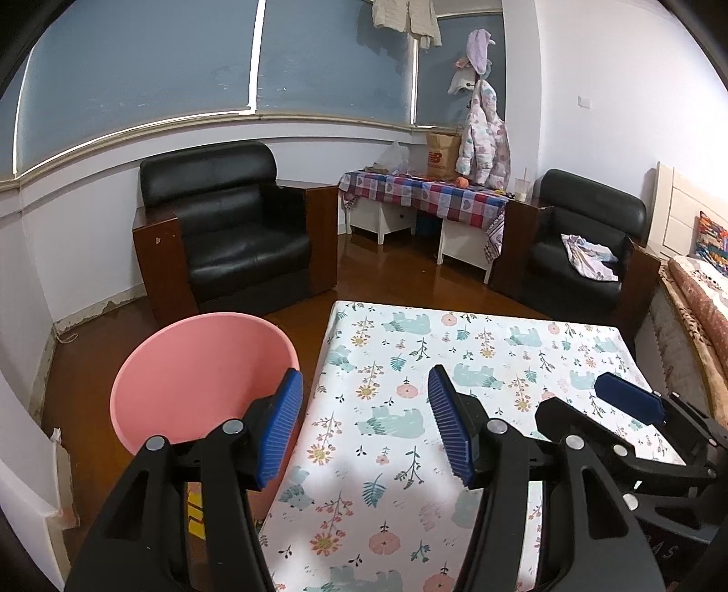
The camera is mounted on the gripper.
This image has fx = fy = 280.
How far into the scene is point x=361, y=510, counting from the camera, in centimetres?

17.7 cm

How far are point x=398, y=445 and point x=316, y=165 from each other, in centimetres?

200.1 cm

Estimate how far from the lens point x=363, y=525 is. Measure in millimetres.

165 mm

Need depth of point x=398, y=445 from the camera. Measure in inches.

9.2 in

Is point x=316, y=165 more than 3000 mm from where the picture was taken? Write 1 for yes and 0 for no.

0

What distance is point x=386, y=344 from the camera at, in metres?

0.358 m

